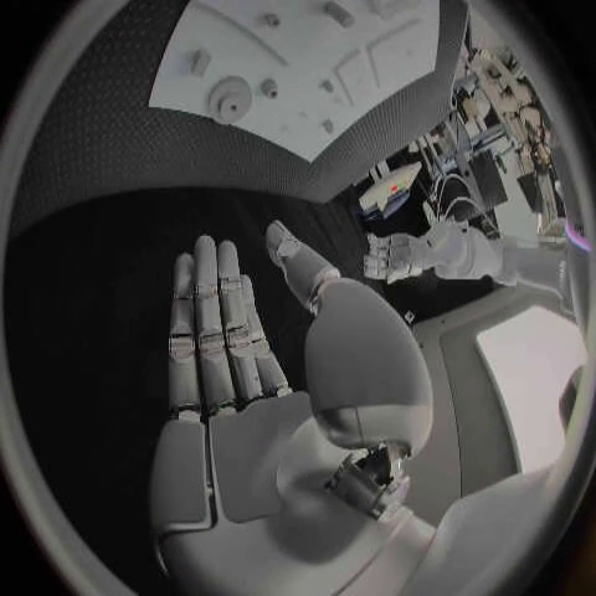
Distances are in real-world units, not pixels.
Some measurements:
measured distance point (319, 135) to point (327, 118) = 4.6 cm.
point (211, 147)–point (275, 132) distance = 11.6 cm.
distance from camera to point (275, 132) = 24.9 cm.
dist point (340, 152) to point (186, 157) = 40.9 cm.
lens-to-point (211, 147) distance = 21.1 cm.
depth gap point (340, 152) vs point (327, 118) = 14.6 cm.
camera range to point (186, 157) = 19.7 cm.
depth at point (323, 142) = 33.7 cm.
